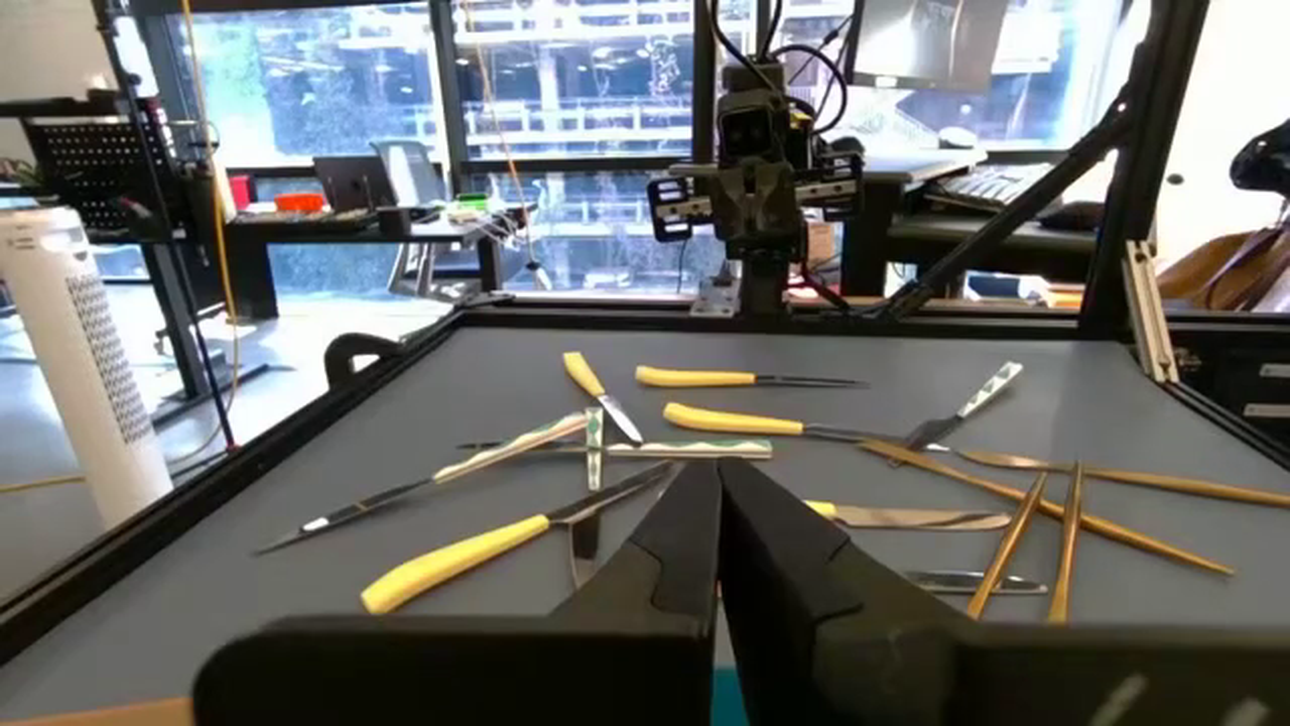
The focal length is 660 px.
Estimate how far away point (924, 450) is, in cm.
48.1
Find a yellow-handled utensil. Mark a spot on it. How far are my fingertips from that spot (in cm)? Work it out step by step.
Where the fingertips would meet: at (711, 484), depth ~ 11.0 cm
Yellow-handled utensil: at (428, 571), depth ~ 34.8 cm
Ahead = object depth - fingertip depth = 34.8 - 11.0 = 23.8 cm
Right of the fingertips ~ -12.9 cm
Down from the fingertips ~ 8.9 cm
Total distance = sqrt(ahead**2 + right**2 + down**2) = sqrt(23.8**2 + (-12.9)**2 + 8.9**2) = 28.5 cm
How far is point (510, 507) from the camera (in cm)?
42.3
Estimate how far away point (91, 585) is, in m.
0.351
